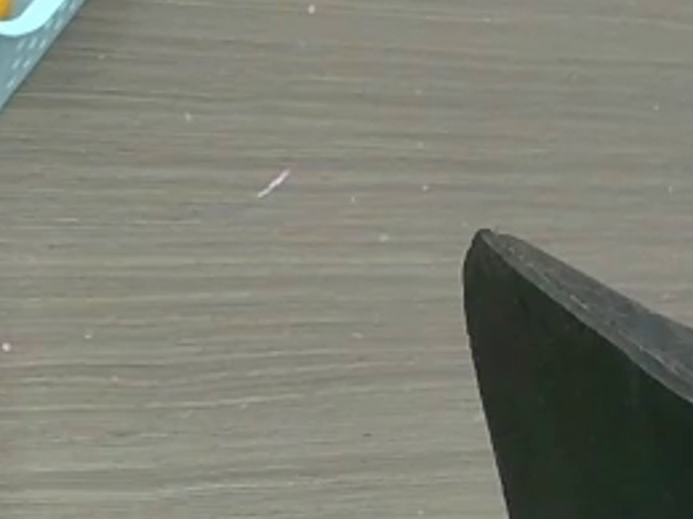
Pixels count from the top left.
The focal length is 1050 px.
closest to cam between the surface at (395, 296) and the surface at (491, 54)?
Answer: The surface at (395, 296).
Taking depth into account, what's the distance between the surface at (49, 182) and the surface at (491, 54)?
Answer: About 10.9 inches.
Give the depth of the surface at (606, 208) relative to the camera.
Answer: About 23.5 inches.
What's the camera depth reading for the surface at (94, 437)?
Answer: About 17.3 inches.
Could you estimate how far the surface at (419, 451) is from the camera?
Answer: About 19.4 inches.
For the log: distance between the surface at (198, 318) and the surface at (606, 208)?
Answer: About 9.6 inches.
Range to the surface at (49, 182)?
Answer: About 19.0 inches.
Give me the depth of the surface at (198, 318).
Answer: About 18.9 inches.
